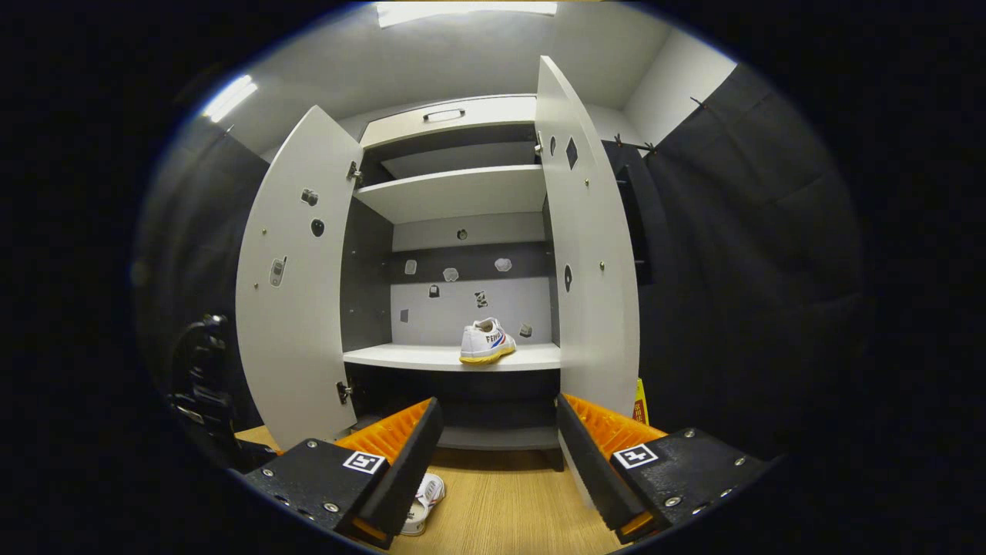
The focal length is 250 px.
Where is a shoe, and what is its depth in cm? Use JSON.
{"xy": [487, 344], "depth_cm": 44.5}
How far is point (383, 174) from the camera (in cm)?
65.9
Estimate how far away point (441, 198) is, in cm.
63.3
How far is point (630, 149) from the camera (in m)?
0.947
